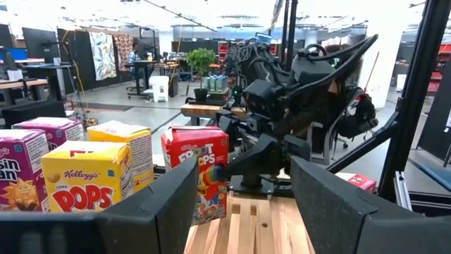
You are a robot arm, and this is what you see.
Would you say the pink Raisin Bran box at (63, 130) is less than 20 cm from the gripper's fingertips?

nope

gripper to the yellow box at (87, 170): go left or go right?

left

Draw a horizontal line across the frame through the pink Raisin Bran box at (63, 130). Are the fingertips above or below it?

below

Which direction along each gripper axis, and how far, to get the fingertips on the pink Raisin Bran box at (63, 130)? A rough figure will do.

23 cm left, 5 cm down, 19 cm forward

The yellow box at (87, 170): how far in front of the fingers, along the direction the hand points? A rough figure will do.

roughly 10 cm

